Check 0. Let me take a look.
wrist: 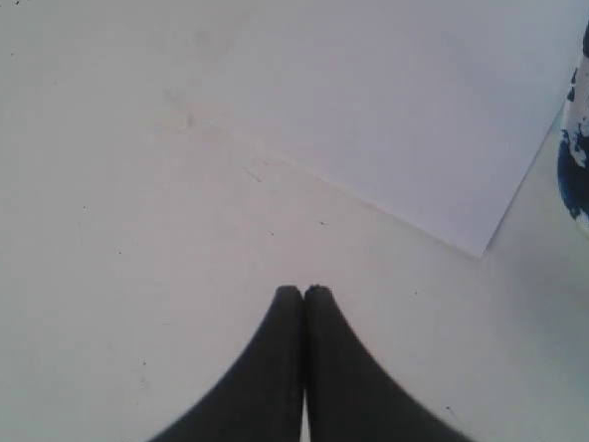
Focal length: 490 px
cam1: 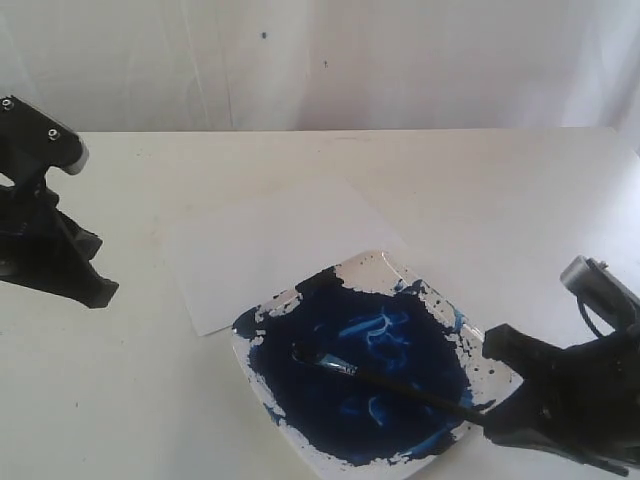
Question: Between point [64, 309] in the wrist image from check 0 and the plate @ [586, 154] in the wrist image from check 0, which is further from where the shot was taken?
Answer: point [64, 309] in the wrist image from check 0

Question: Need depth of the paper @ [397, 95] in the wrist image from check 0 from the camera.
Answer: 11.8in

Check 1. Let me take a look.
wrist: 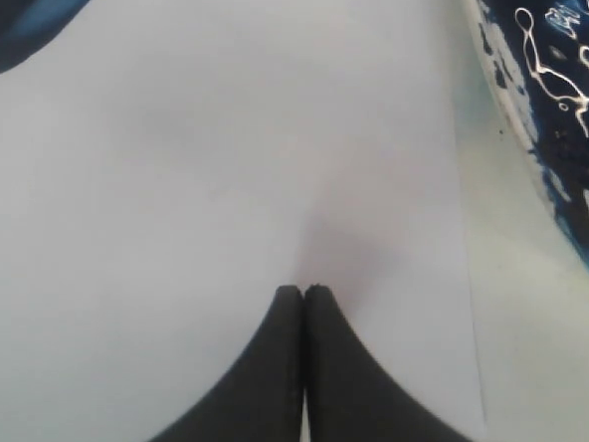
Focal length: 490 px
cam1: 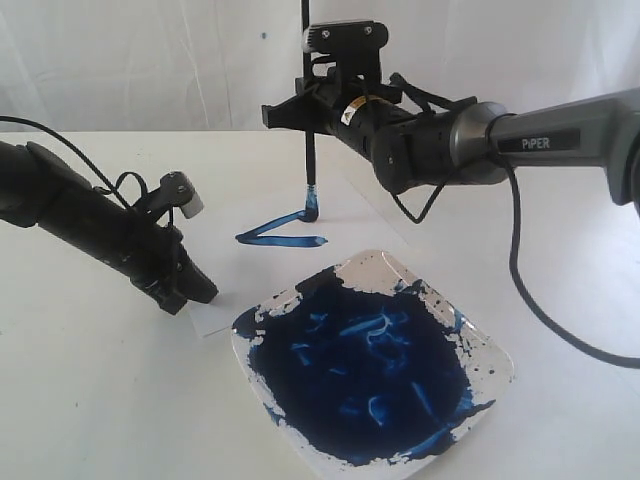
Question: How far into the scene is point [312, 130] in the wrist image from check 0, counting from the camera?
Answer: 12.1in

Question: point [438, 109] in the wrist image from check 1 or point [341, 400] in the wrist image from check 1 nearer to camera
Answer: point [341, 400] in the wrist image from check 1

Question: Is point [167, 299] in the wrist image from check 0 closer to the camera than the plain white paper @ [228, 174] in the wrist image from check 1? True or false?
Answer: false

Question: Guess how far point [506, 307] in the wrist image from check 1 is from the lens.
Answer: 5.7in

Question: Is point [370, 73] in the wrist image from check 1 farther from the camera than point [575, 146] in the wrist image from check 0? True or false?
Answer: false

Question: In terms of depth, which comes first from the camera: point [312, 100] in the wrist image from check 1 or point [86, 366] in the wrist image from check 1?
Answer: point [86, 366] in the wrist image from check 1

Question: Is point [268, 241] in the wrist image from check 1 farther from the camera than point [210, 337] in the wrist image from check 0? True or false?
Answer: false

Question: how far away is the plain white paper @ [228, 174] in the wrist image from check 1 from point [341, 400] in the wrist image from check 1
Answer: 3.1in

